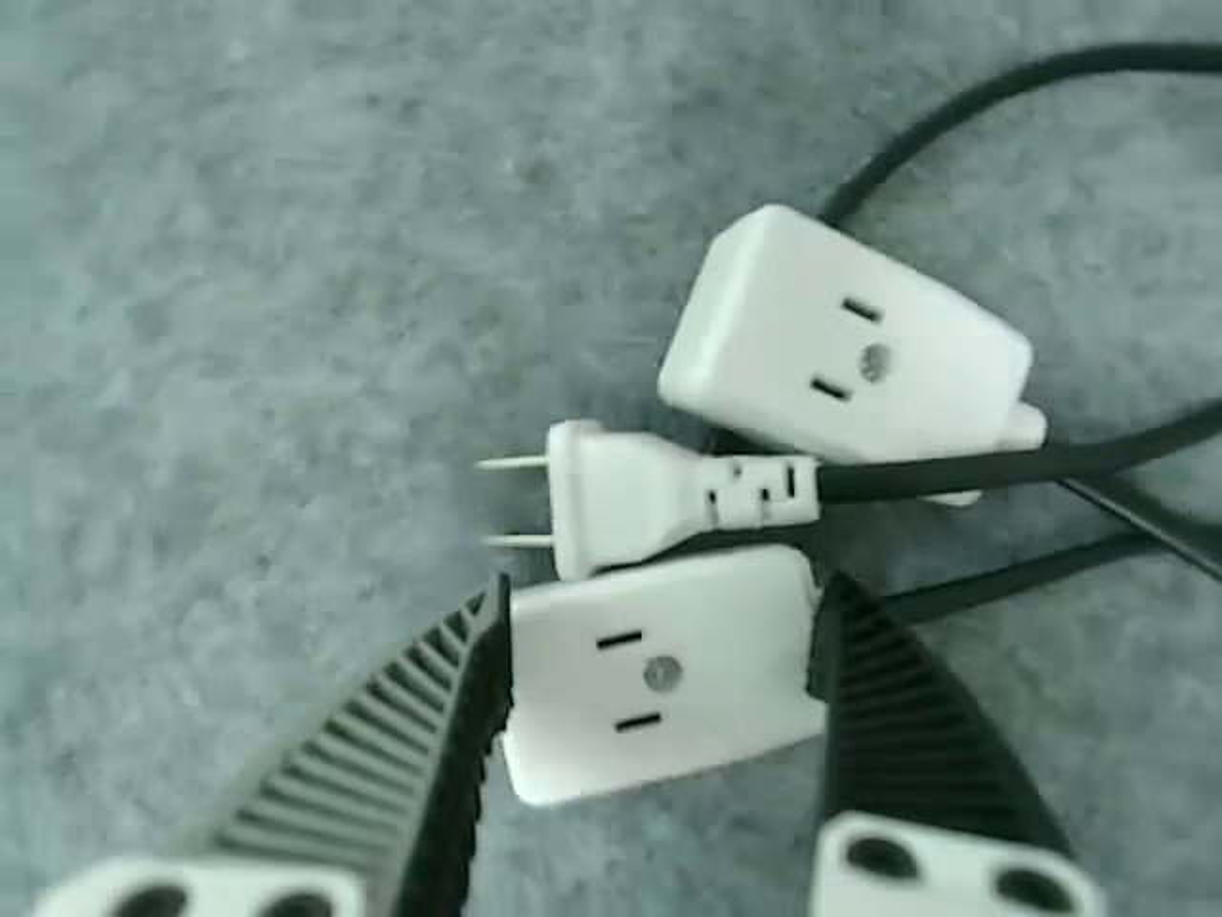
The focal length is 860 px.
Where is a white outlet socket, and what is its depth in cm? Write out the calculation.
Pixel: (650, 696)
Endpoints: (641, 570), (680, 774)
Apparent size = sqrt((680 - 641)^2 + (774 - 570)^2) = 208 px
Physical size: about 3.0 cm
Distance from the camera = focal length * physical size / apparent size = 860 * 3.0 / 208 = 12.4 cm
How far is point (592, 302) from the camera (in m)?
0.147
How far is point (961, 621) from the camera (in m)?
0.142
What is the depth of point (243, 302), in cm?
14.9
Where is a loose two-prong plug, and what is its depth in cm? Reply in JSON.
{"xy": [631, 497], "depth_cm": 12.6}
